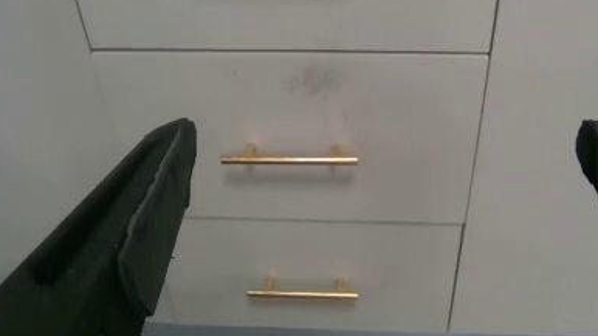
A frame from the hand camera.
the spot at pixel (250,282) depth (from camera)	0.72 m.
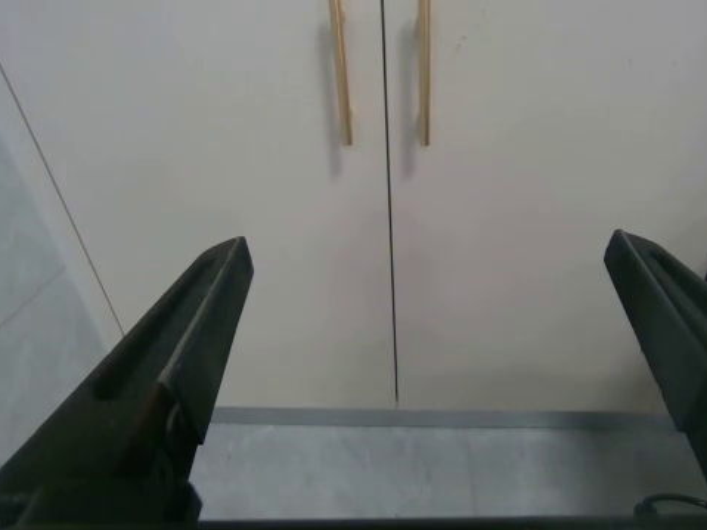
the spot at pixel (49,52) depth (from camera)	0.52 m.
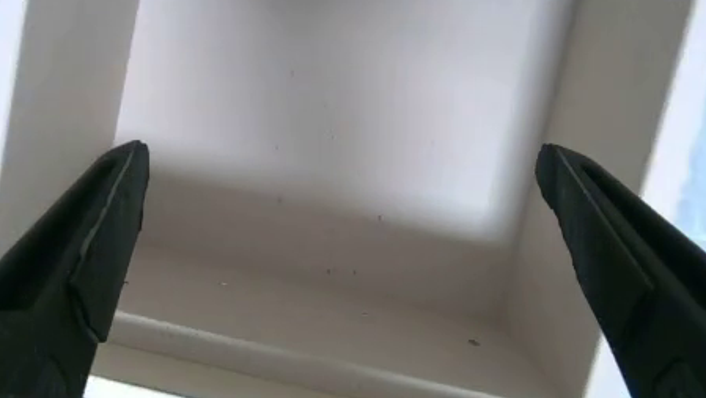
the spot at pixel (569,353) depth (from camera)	0.31 m.
